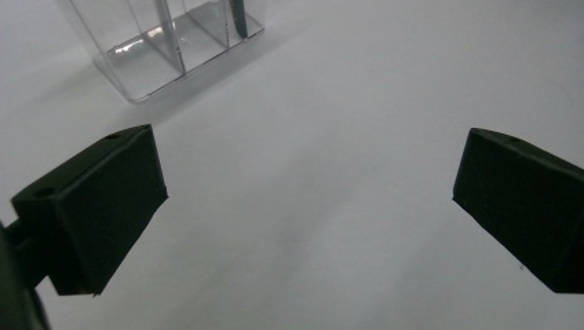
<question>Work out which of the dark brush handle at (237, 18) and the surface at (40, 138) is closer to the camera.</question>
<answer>the surface at (40, 138)</answer>
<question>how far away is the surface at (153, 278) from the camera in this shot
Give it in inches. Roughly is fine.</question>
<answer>6 in</answer>
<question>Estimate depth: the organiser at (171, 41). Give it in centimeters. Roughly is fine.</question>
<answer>20 cm</answer>
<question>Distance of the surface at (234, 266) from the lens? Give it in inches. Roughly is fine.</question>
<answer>6 in</answer>
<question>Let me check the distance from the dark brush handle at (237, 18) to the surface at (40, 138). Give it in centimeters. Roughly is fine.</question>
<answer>15 cm</answer>
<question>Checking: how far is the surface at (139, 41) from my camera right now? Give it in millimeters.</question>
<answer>229 mm</answer>
